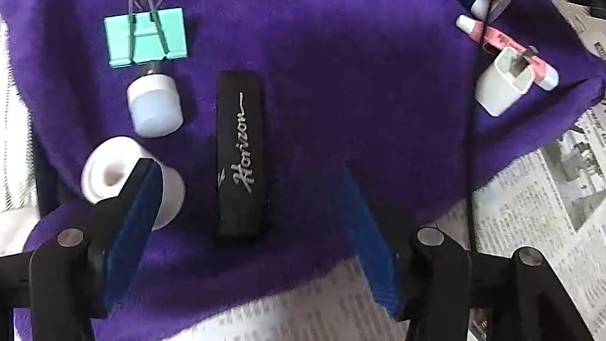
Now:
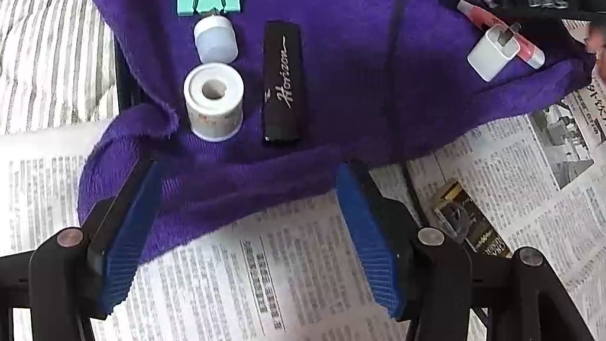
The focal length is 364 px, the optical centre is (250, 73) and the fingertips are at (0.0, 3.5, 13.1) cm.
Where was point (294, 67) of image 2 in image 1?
[255, 133]
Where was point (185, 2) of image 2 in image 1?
[120, 51]
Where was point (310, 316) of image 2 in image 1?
out of view
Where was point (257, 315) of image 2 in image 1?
out of view
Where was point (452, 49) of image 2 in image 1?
[452, 81]
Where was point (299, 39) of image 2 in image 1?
[261, 91]
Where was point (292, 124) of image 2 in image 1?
[254, 213]
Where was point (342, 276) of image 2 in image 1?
out of view
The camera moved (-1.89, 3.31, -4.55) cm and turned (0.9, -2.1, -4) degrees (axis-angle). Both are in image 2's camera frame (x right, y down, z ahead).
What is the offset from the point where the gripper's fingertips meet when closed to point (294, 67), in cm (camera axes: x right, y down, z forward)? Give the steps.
In image 1: (255, 133)
Lens distortion: small
Corrected for the turn = (255, 133) rotated by (-0.9, 2.1, 4) degrees = (264, 140)
Parallax in y = 140 - 67 = 73 px
Pixels from centre = 140 - 73 = 67 px
Depth = (focal length * move down - pixels from centre * move ahead) / parallax = (364 * 3.31 - 67 * (-4.55)) / 73 = (1204.84 - (-304.85)) / 73 = 1509.69 / 73 = 20.7 cm
Right of the camera = (x - centre x) * depth / focal length = (294 - 250) * 20.7 / 364 = 2.5 cm
Down from the camera = (y - centre y) * depth / focal length = (67 - 73) * 20.7 / 364 = -0.3 cm
Offset = (right, down, depth) - fingertips = (2.5, -0.3, 20.7) - (0.0, 3.5, 13.1) = (2.5, -3.8, 7.6) cm
Between the fingers? no
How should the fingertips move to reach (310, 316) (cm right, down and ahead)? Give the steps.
In image 1: out of view, so can't triangulate
Depth by eye ≈ 14.4 cm
Right of the camera ≈ 2.9 cm
Down from the camera ≈ 11.6 cm
Offset = (right, down, depth) - fingertips = (2.9, 11.6, 14.4) - (0.0, 3.5, 13.1) = (2.9, 8.1, 1.3) cm
Between the fingers? no
